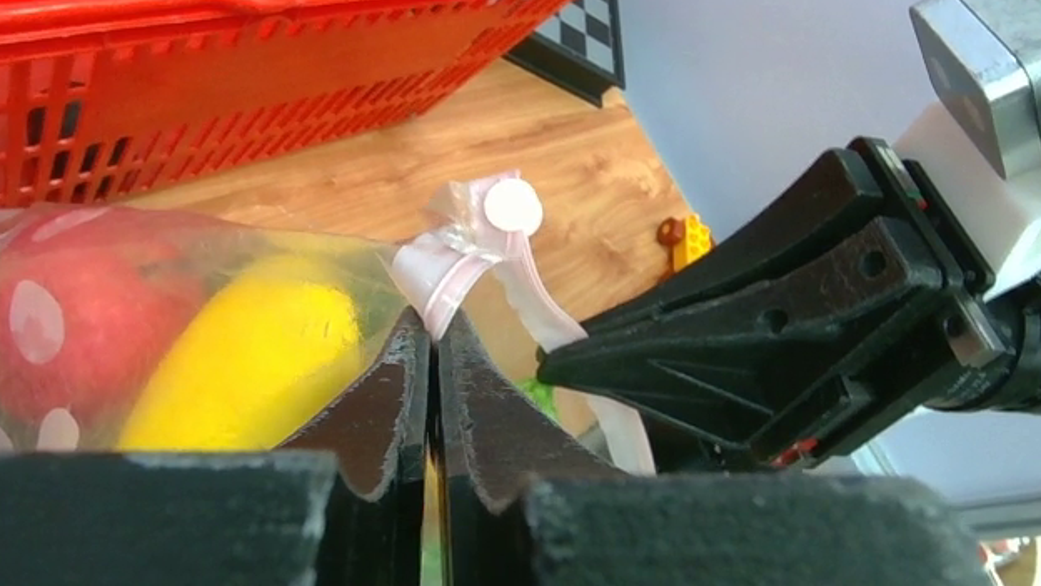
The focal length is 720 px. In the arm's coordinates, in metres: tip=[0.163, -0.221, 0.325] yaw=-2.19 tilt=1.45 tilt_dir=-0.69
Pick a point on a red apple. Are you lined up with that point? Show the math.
Red apple: pixel (87, 294)
Going straight down, the gripper lands at: (141, 531)
Gap right in the picture ≈ -0.062 m
Gap up in the picture ≈ 0.054 m
Picture right, in the arm's axes = (cos(yaw), sin(yaw)) = (cos(-2.19), sin(-2.19)) = (-0.580, -0.814)
Picture up, in the arm's axes = (-sin(yaw), cos(yaw)) = (0.814, -0.580)
Move = gap right × picture right + gap up × picture up = -0.062 × (-0.580, -0.814) + 0.054 × (0.814, -0.580) = (0.080, 0.019) m
Goal = tip + move = (0.163, -0.221) + (0.080, 0.019) = (0.243, -0.202) m
Distance to move = √(0.080² + 0.019²) = 0.082 m
Lined up (within 0.02 m)? 0.082 ≥ 0.02, so no
